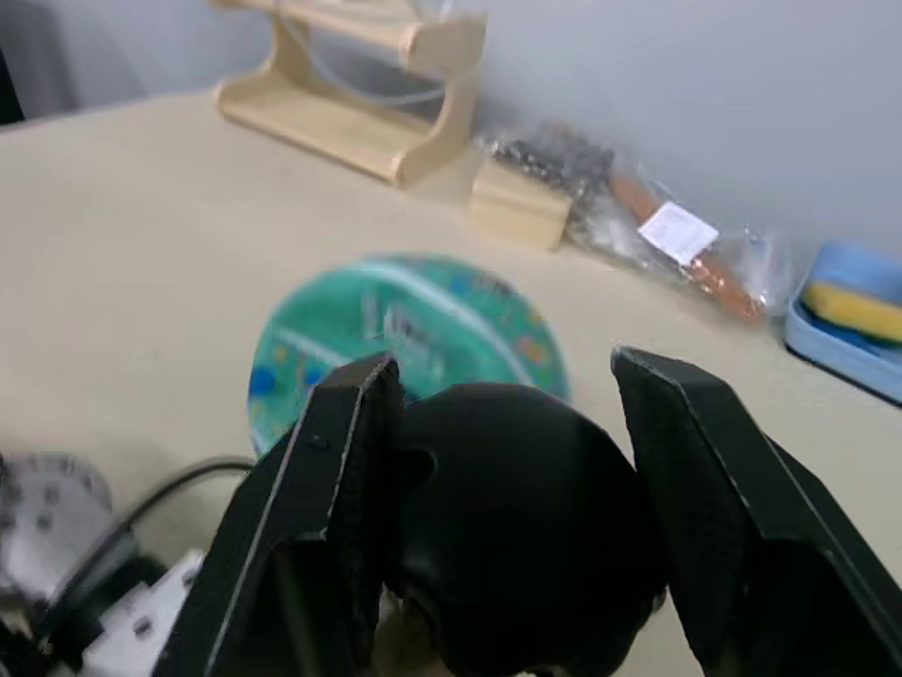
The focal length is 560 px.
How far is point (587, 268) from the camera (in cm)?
56.7
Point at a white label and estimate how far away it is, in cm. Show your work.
Position in the image: (674, 229)
Opposite edges: (654, 216), (702, 250)
Span in the image = √((702 − 654)² + (250 − 216)²) = 59 px
Actual span ≈ 5.9 cm
Distance from the camera = focal length × actual span ÷ span in the image = 560 × 5.9 ÷ 59 = 56.0 cm
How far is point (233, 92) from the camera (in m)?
0.722
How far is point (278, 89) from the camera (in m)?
0.775
